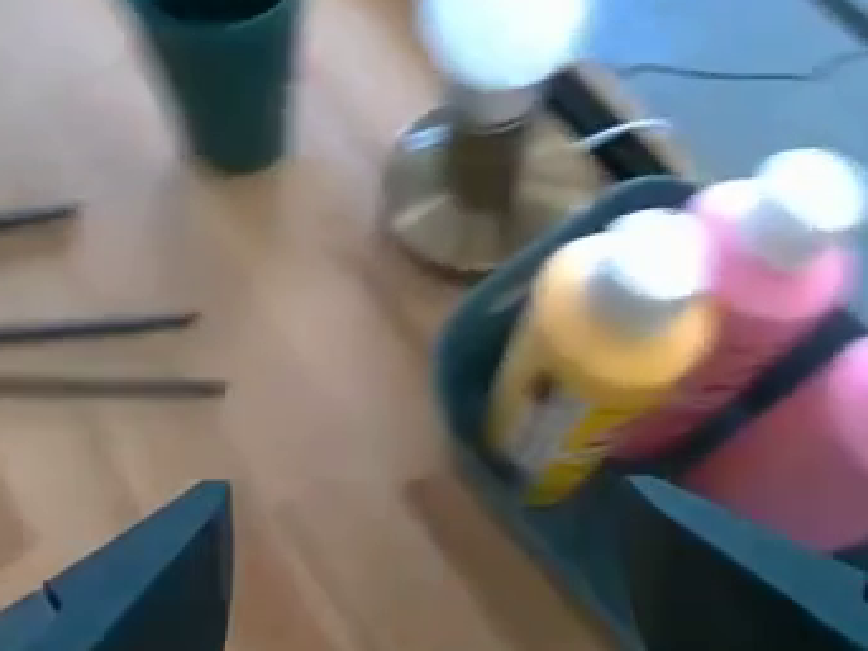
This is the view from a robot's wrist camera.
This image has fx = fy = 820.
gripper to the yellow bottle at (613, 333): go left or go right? My answer: right.
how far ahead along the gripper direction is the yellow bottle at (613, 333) Close to 0.117 m.
